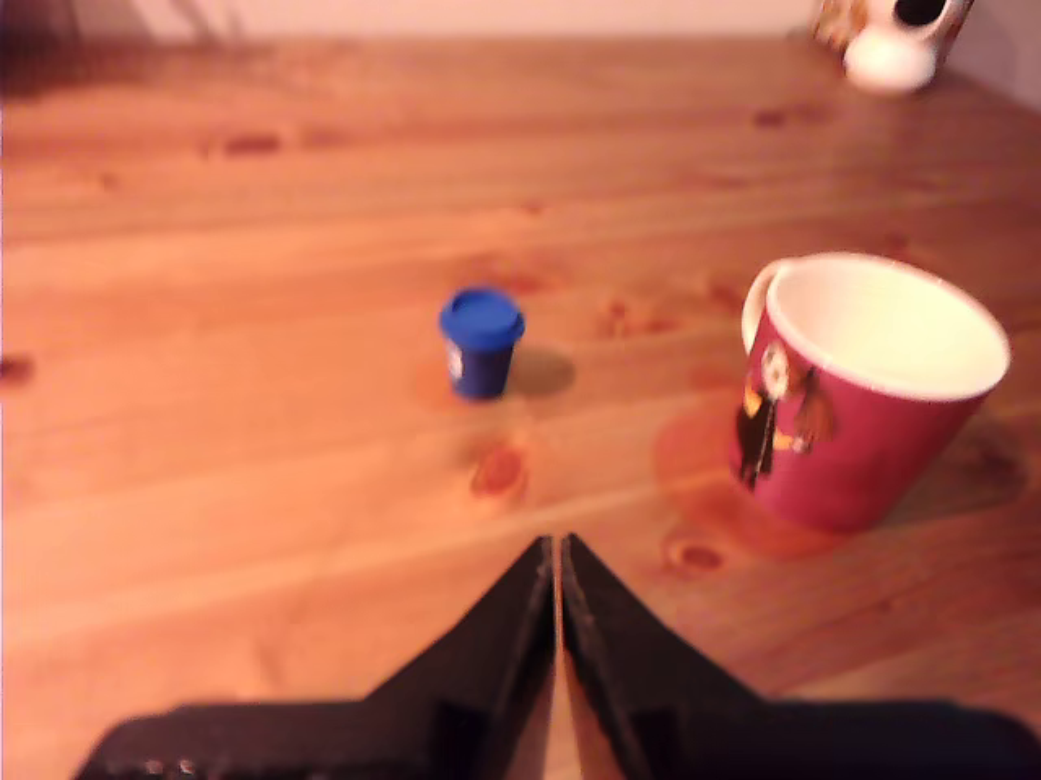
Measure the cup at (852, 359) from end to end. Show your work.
Real size ≈ 10.9 cm
Edge pixels: (748, 488), (925, 271)
Apparent size = sqrt((925 - 748)^2 + (488 - 271)^2) = 280 px
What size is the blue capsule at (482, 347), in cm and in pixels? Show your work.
Real size ≈ 5.0 cm
Edge pixels: (482, 288), (482, 400)
Apparent size = 400 - 288 = 112 px
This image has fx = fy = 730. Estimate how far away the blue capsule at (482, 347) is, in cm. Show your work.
Distance from the camera = focal length * real size / apparent size = 730 * 5.0 / 112 = 32.6 cm
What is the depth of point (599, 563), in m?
0.116
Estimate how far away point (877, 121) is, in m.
0.641
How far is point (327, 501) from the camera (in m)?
0.281
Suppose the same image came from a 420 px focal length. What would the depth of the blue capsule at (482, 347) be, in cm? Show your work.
Distance from the camera = focal length * real size / apparent size = 420 * 5.0 / 112 = 18.8 cm
